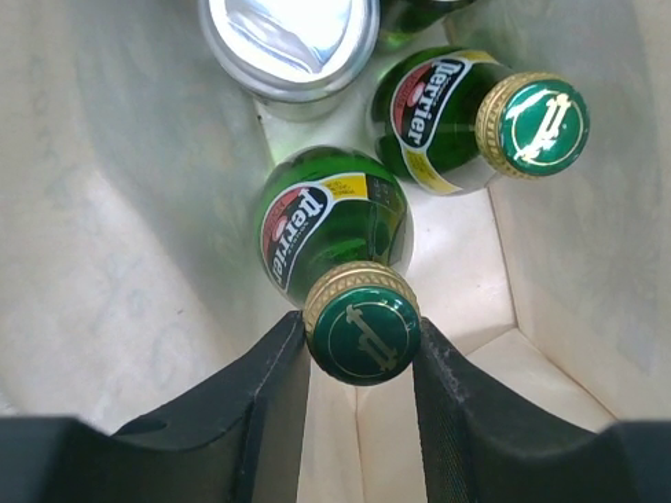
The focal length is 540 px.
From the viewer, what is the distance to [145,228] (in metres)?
0.160

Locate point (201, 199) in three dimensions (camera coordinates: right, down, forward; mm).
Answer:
(-53, -20, 218)

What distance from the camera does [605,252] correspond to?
0.214m

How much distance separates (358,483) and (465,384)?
6.88 inches

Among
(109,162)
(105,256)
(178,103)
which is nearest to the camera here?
(105,256)

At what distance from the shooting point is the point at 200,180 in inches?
8.85

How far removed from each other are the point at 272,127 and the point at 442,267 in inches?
5.23

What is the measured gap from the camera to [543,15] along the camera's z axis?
8.33 inches

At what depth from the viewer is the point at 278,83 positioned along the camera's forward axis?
0.554ft

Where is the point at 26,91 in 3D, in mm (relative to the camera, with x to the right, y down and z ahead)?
(-72, -38, 130)

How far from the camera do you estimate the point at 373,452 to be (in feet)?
0.897

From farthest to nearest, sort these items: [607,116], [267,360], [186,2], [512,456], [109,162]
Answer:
1. [186,2]
2. [607,116]
3. [109,162]
4. [267,360]
5. [512,456]

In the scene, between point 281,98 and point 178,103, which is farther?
point 178,103

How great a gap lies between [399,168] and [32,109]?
13.9cm

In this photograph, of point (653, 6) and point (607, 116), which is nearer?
point (653, 6)

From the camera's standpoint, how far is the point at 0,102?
11.9 cm

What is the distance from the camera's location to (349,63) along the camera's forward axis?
169 mm

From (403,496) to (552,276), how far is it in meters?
0.131

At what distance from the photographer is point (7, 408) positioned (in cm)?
9.4

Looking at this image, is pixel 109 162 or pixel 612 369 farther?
pixel 612 369

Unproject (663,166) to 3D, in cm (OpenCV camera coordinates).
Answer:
(10.5, -2.7, 16.6)

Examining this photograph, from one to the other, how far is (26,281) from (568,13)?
194 mm

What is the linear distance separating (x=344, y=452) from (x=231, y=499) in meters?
0.196
